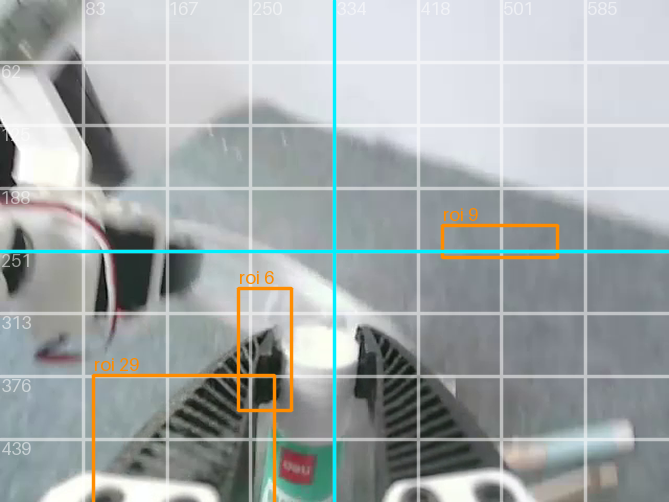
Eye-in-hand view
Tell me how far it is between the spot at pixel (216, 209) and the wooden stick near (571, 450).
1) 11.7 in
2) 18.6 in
2
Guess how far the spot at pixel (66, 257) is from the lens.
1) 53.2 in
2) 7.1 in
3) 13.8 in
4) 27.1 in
2
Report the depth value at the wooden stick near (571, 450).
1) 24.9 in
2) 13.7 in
2
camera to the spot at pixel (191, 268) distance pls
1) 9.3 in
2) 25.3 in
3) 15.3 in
1
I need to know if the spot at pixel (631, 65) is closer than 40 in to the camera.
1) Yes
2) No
1
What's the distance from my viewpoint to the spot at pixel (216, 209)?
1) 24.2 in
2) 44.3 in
1
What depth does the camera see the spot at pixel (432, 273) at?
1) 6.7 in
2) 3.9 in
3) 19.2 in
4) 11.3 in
3
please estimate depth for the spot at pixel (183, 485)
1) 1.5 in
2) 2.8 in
2
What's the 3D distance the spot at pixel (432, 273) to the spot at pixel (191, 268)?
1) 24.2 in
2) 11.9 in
2
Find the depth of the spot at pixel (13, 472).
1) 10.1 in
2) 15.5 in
2
